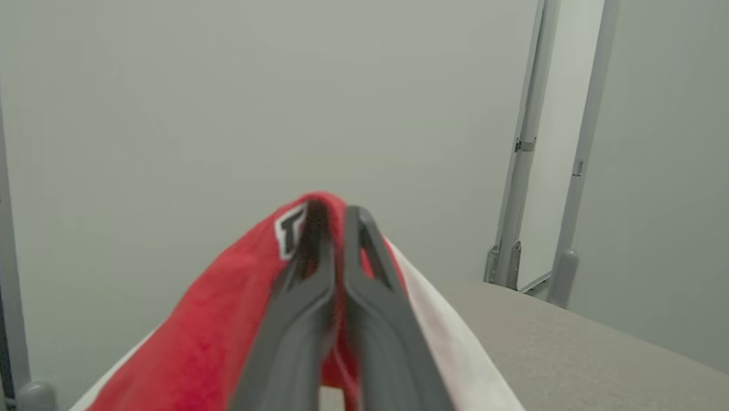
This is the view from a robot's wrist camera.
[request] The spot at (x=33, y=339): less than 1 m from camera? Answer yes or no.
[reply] yes
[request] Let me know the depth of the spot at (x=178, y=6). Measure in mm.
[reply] 531
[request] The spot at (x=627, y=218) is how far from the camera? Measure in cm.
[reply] 102.3
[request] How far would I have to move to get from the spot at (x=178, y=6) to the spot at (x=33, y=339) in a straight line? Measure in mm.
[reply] 433
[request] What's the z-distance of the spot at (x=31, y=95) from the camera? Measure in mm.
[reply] 458
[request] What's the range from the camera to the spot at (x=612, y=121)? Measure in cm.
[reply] 101.4
